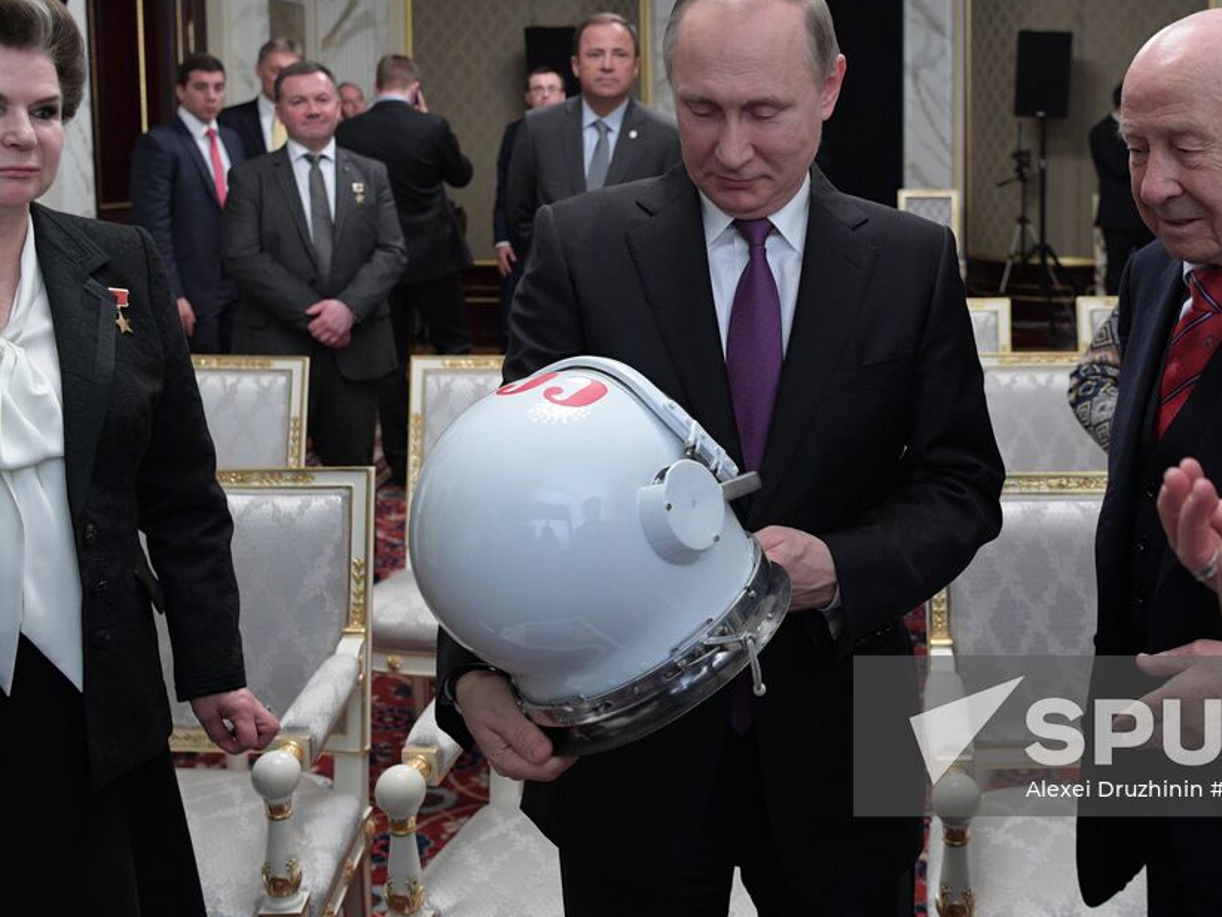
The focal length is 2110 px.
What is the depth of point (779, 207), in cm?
215.5
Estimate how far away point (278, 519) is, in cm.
302.5
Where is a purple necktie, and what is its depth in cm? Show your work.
Position in the image: (754, 384)
Edge pixels: (742, 733), (758, 217)
Apparent span = √((758 - 742)² + (733 - 217)²) = 516 px
Actual span ≈ 52.5 cm
Depth = focal length × actual span / apparent span = 2110 × 52.5 / 516 = 214.7 cm
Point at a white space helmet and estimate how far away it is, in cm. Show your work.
Position in the image: (595, 553)
Edge pixels: (486, 399), (699, 702)
Apparent span = √((699 - 486)² + (702 - 399)²) = 370 px
Actual span ≈ 30.1 cm
Depth = focal length × actual span / apparent span = 2110 × 30.1 / 370 = 171.7 cm
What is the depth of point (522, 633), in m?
1.685
